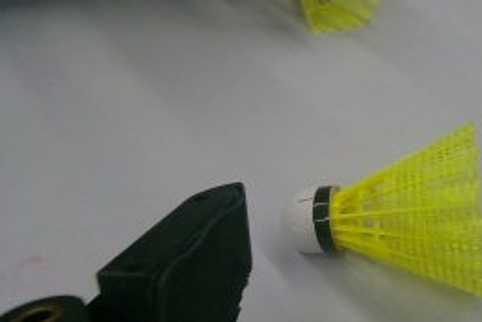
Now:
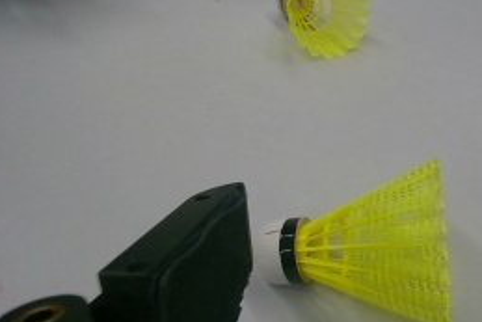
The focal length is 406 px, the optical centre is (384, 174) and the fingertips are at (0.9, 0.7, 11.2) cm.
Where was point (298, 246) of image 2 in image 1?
[332, 214]
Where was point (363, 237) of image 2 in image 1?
[400, 202]
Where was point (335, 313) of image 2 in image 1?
[368, 280]
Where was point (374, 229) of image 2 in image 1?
[412, 194]
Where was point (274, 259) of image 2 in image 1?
[308, 227]
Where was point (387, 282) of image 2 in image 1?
[424, 246]
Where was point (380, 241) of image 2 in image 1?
[417, 205]
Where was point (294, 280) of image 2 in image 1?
[327, 247]
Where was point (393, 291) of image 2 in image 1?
[431, 255]
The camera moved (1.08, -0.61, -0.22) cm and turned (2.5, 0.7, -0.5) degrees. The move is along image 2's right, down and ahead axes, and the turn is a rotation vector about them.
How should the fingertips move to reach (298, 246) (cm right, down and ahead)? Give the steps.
Same point in image 1: (332, 214)
Lens distortion: small
With the camera's turn undone = (332, 214) rotated by (-2.5, -0.7, 0.5) degrees = (326, 232)
Shift in x = 326 - 298 = 28 px
Pixels from centre = 326 - 384 = -58 px
Depth = (focal length · move right - pixels from centre · move ahead) / shift = (406 · 1.08 - (-58) · (-0.22)) / 28 = (438.48 - 12.76) / 28 = 425.72 / 28 = 15.2 cm
Right of the camera = (x - centre x) · depth / focal length = (298 - 384) · 15.2 / 406 = -3.2 cm
Down from the camera = (y - centre y) · depth / focal length = (246 - 174) · 15.2 / 406 = 2.7 cm
From the fingertips = (right, down, depth) - fingertips = (-3.2, 2.7, 15.2) - (0.9, 0.7, 11.2) = (-4.1, 2.0, 4.0) cm
Would the fingertips close on that exact spot? no
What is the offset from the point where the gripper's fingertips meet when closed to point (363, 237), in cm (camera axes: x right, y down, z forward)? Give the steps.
Same point in image 1: (400, 202)
Lens distortion: small
With the camera's turn undone = (400, 202) rotated by (-2.5, -0.7, 0.5) degrees = (395, 220)
Shift in x = 395 - 363 = 32 px
Pixels from centre = 395 - 384 = 11 px
Depth = (focal length · move right - pixels from centre · move ahead) / shift = (406 · 1.08 - 11 · (-0.22)) / 32 = (438.48 - (-2.42)) / 32 = 440.9 / 32 = 13.8 cm
Right of the camera = (x - centre x) · depth / focal length = (363 - 384) · 13.8 / 406 = -0.7 cm
Down from the camera = (y - centre y) · depth / focal length = (237 - 174) · 13.8 / 406 = 2.1 cm
From the fingertips = (right, down, depth) - fingertips = (-0.7, 2.1, 13.8) - (0.9, 0.7, 11.2) = (-1.6, 1.4, 2.6) cm
Would the fingertips close on that exact spot? no
